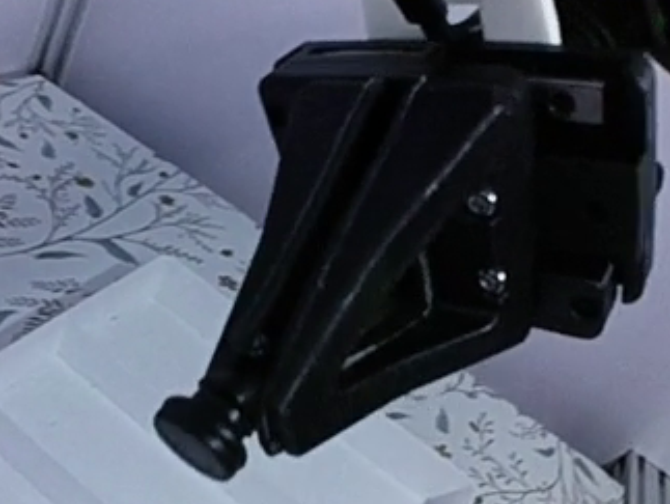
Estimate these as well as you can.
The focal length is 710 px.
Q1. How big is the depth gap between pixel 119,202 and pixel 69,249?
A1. 7.6 centimetres

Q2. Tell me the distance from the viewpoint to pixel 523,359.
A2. 66.1 centimetres

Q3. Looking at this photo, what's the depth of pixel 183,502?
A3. 36.5 centimetres

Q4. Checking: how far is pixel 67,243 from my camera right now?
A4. 49.1 centimetres

